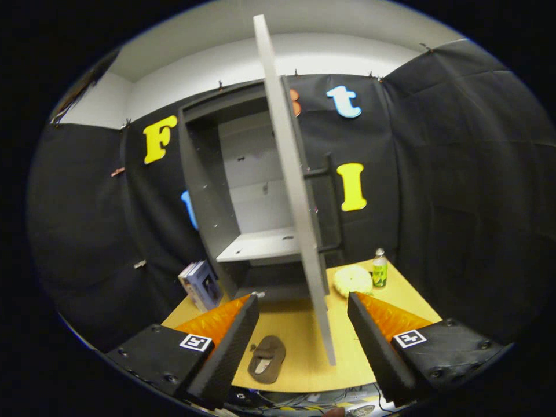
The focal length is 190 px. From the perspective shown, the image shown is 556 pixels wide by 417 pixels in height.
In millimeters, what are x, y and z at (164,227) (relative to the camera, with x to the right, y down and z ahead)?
(-669, 116, 968)

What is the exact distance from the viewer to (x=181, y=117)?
54.4cm

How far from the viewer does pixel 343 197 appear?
3.243 ft

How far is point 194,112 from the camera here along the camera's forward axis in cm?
54.2

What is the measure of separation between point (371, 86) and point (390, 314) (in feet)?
4.452

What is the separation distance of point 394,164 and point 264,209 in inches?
31.70

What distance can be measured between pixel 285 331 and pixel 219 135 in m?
0.972

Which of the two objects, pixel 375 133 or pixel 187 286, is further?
pixel 375 133

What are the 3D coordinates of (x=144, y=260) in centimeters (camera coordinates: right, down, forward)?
(-88.7, 36.4, 96.8)

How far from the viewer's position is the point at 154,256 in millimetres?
997

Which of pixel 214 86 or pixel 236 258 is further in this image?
pixel 214 86

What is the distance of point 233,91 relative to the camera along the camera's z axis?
51.1cm

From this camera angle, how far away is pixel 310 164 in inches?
37.98

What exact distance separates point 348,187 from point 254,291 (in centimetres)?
76.0

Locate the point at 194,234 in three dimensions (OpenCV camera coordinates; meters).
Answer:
(-0.492, 0.165, 1.025)

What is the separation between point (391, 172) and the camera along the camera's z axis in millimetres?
952

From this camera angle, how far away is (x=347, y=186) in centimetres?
97.9

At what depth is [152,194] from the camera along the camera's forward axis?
967mm

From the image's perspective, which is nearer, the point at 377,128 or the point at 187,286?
the point at 187,286

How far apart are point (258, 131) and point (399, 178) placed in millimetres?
846

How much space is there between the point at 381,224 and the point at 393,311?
1066 mm
